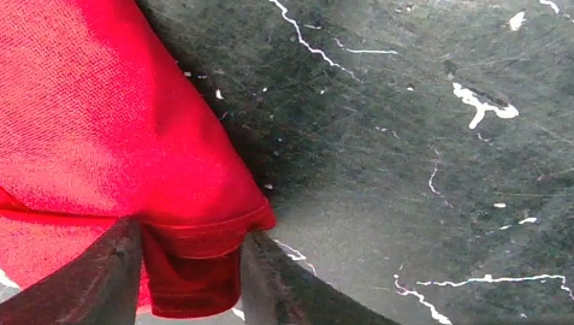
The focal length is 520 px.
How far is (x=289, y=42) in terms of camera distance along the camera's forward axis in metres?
0.121

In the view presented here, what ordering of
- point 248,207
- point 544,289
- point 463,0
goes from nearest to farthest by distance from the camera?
point 463,0
point 248,207
point 544,289

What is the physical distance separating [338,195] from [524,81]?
5.0cm

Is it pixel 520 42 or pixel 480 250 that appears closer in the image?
pixel 520 42

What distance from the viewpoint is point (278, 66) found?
12.4 centimetres

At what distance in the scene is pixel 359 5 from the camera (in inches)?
4.58

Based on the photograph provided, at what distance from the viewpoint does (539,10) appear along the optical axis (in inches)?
4.56

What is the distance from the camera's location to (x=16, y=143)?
0.399 feet

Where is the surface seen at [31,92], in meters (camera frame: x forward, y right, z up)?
(0.114, -0.060, 0.017)

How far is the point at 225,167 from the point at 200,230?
20 mm

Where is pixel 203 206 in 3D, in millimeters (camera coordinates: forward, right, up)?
(131, -21, -11)

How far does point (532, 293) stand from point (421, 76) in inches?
2.93

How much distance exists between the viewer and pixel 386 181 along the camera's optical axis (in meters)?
0.139

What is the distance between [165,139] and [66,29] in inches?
1.30

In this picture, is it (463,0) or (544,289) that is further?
(544,289)

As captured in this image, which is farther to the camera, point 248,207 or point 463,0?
point 248,207

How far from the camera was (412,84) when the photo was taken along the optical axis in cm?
12.5

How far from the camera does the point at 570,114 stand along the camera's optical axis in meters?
0.128

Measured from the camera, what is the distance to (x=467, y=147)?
13.3 cm

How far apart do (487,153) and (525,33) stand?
0.030 metres

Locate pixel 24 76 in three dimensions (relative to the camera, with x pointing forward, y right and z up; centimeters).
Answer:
(11.2, -6.1, 2.0)

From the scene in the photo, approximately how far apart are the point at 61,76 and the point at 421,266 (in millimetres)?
109

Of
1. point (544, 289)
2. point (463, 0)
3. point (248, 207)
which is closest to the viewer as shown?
point (463, 0)
